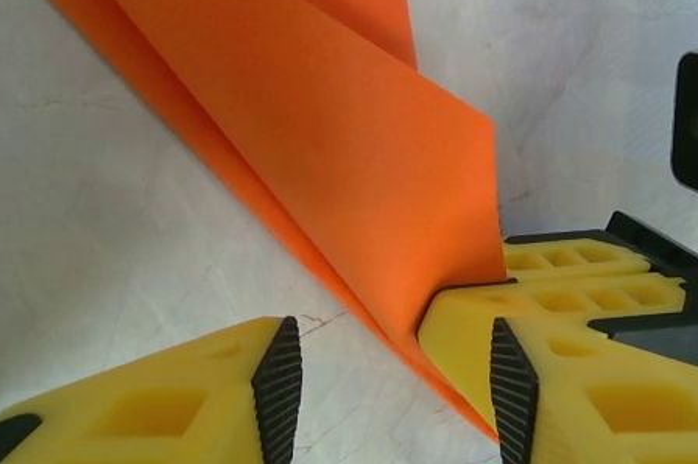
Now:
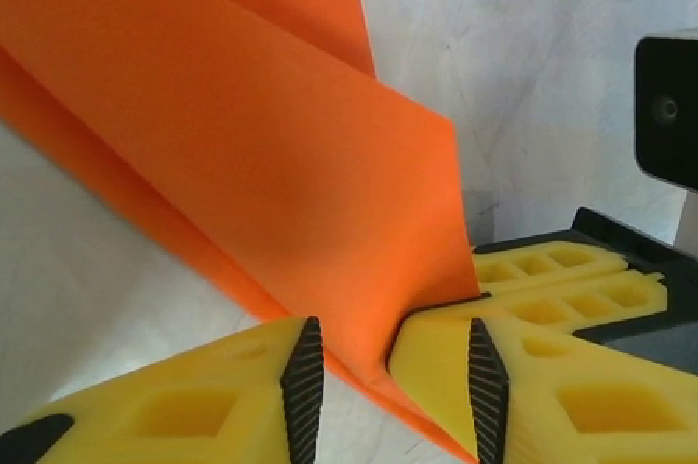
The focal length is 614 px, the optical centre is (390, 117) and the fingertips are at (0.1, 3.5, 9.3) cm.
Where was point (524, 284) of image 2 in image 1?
[549, 274]
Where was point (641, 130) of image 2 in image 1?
[678, 141]
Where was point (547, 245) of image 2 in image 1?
[575, 241]
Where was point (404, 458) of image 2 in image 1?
[434, 417]
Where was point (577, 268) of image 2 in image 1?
[600, 265]
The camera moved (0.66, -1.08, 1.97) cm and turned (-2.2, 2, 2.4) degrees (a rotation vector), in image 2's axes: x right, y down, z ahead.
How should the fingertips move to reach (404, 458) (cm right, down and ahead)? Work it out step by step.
In image 1: (434, 417)
Lens distortion: small
Without the rotation = (434, 417) rotated by (2.2, -2, -2.4) degrees = (424, 386)
Disparity in y = 386 − 458 = -72 px
Pixels from centre = 386 − 117 = 269 px
Depth = (focal length × move down − pixels from centre × move ahead) / disparity = (614 × (-1.08) − 269 × 1.97) / (-72) = (-663.12 − 529.93) / (-72) = -1193.05 / (-72) = 16.6 cm
Right of the camera = (x − centre x) × depth / focal length = (404 − 390) × 16.6 / 614 = 0.4 cm
Down from the camera = (y − centre y) × depth / focal length = (458 − 117) × 16.6 / 614 = 9.2 cm
From the fingertips = (right, down, depth) − fingertips = (0.4, 9.2, 16.6) − (0.1, 3.5, 9.3) = (0.3, 5.7, 7.3) cm
Would the fingertips close on that exact spot? no
